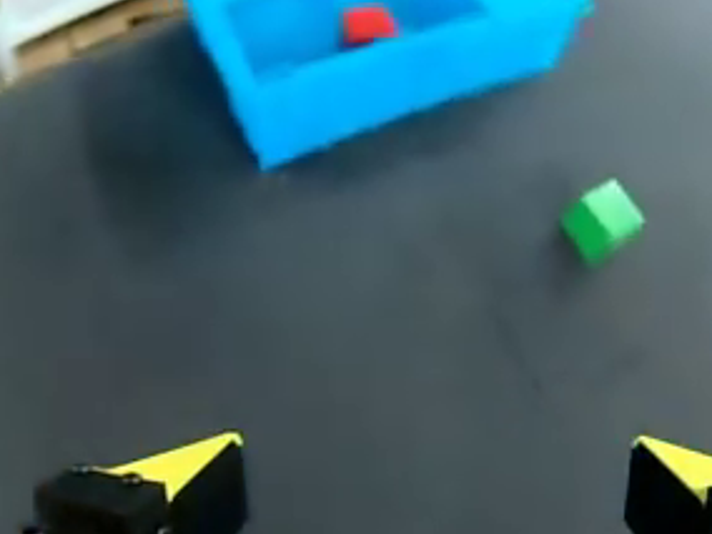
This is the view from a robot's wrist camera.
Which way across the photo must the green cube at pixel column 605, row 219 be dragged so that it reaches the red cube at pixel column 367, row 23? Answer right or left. left
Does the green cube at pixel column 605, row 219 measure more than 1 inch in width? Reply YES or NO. YES.
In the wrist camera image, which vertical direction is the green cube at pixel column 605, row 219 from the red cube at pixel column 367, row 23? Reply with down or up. down
